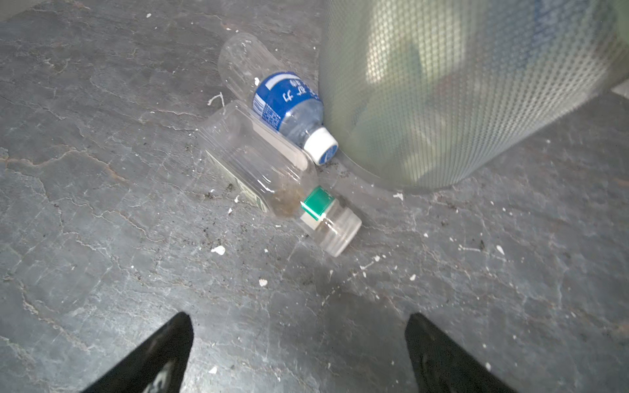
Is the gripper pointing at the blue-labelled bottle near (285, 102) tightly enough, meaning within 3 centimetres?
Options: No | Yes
No
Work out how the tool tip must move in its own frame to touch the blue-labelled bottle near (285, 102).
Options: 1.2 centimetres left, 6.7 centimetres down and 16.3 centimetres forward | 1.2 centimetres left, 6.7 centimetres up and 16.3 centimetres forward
1.2 centimetres left, 6.7 centimetres up and 16.3 centimetres forward
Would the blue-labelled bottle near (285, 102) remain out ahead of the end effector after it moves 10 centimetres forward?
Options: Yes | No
Yes
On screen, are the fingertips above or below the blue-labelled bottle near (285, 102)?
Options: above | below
below
